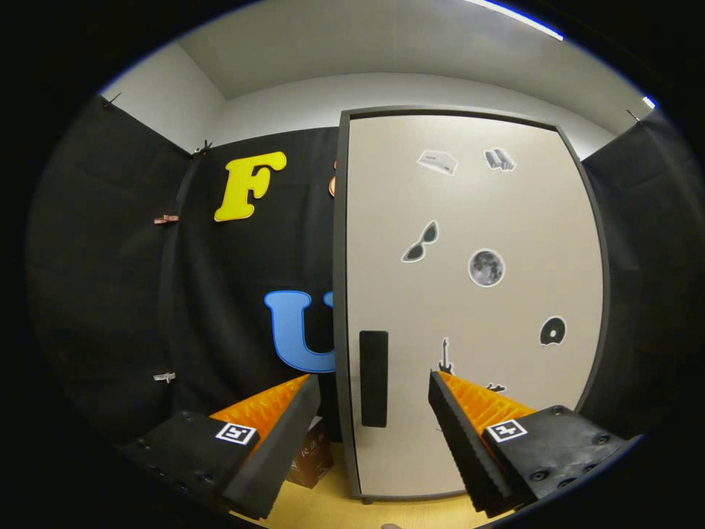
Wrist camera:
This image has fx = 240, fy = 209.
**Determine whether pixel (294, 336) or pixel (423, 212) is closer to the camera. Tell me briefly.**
pixel (423, 212)

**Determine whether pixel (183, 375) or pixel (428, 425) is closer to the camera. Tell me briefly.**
pixel (428, 425)

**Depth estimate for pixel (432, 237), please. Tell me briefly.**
Around 24.9 centimetres.

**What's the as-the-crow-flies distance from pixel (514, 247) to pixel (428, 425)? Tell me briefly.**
They're about 26.1 centimetres apart.

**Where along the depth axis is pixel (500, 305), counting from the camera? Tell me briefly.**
The camera is 22.0 centimetres from pixel (500, 305).

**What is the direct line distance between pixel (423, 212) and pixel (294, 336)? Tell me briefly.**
My estimate is 59.1 centimetres.

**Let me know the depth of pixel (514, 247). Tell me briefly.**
Depth: 22.4 centimetres.

